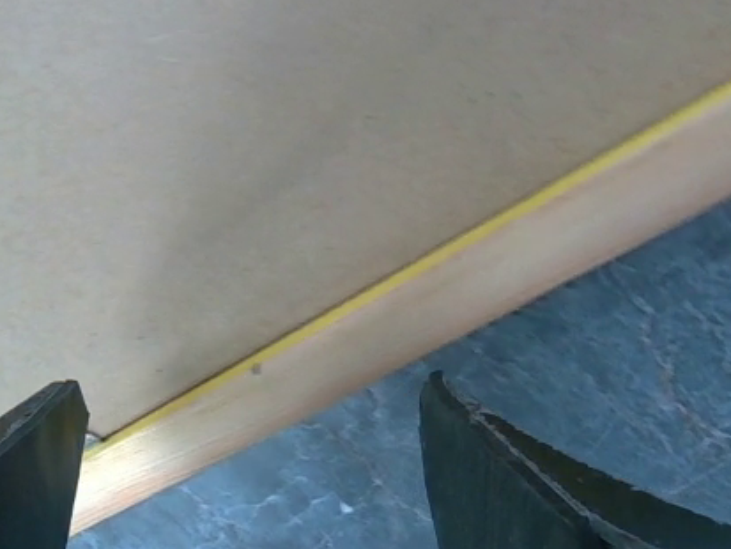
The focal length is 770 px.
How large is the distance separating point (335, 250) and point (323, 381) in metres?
0.026

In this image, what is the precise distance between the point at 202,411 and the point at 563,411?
0.076m

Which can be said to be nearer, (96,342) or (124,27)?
(124,27)

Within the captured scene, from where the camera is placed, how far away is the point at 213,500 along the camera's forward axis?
0.617 feet

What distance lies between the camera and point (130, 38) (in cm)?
14.9

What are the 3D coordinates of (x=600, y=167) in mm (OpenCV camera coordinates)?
(40, -18, 140)

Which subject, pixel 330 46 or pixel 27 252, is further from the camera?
pixel 27 252

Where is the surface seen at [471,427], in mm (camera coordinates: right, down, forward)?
(15, 23, 117)

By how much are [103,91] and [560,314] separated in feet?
0.340

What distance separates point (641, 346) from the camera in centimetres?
16.2

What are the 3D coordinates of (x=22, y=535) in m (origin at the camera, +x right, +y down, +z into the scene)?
(-0.049, 0.037, 0.102)

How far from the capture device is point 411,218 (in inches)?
5.94

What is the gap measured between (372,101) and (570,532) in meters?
0.090

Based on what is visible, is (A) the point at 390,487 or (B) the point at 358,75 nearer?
(B) the point at 358,75

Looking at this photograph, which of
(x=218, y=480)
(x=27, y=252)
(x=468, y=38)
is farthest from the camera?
(x=218, y=480)

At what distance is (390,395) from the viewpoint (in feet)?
0.570

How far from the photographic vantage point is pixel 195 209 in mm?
157

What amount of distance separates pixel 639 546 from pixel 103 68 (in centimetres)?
12.9

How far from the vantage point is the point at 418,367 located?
0.171 metres

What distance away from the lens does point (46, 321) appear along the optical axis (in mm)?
169

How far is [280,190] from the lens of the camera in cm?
15.3

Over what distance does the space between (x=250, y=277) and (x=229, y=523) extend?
0.231ft

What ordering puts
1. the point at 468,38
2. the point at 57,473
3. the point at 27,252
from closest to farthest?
the point at 57,473 → the point at 468,38 → the point at 27,252
